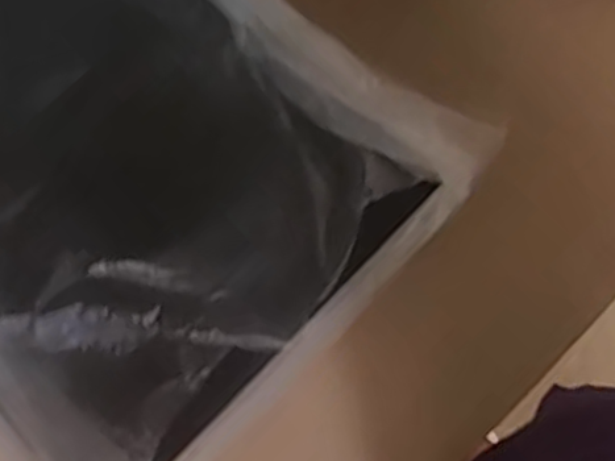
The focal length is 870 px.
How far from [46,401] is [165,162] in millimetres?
135

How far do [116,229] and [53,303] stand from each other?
0.050 meters

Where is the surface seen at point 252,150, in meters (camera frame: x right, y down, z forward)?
(-0.030, -0.043, 0.464)

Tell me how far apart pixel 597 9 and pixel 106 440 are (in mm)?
337

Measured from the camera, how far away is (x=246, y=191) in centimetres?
46.2

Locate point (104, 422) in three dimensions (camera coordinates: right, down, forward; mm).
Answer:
(-101, 94, 441)

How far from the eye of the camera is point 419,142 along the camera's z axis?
465 mm

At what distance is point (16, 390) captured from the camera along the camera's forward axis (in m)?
0.436

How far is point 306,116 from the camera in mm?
469

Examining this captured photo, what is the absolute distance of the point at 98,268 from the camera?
1.458ft

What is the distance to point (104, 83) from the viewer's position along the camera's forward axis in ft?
1.571

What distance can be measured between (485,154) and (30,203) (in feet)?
0.799

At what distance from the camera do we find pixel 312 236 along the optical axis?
45.3cm

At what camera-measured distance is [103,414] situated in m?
0.442

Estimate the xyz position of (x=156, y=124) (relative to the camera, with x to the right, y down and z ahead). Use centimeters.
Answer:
(-8.3, -5.9, 47.2)

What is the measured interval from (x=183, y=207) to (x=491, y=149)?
168 mm

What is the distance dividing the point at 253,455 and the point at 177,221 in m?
0.142

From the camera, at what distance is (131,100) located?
0.476 m
